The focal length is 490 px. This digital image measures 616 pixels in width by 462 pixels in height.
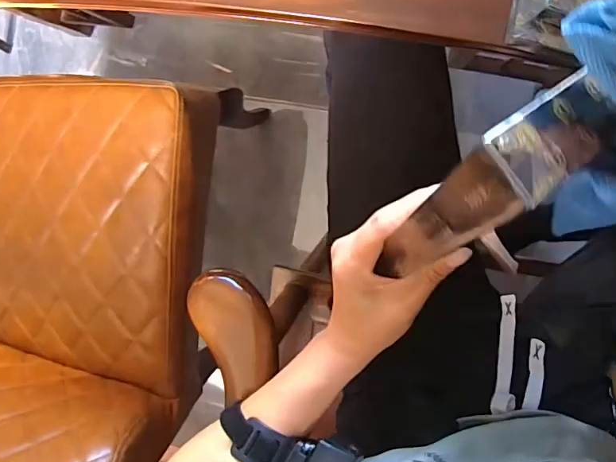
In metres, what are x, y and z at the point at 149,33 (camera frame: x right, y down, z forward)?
(-0.375, -0.422, 0.999)

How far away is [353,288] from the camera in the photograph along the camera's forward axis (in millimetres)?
320

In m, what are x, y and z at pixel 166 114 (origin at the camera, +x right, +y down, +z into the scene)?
(-0.180, -0.137, 0.580)

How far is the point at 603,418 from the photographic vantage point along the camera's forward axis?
34.9 cm

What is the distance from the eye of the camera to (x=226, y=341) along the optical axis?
0.407 metres

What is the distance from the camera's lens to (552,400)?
361 millimetres

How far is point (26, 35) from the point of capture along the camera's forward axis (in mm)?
1071

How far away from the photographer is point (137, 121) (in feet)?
1.933

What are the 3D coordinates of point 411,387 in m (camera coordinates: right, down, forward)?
(0.085, 0.139, 0.408)

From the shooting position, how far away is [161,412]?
634mm

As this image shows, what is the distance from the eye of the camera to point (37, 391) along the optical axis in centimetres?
62.4

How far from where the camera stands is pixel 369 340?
1.092 feet
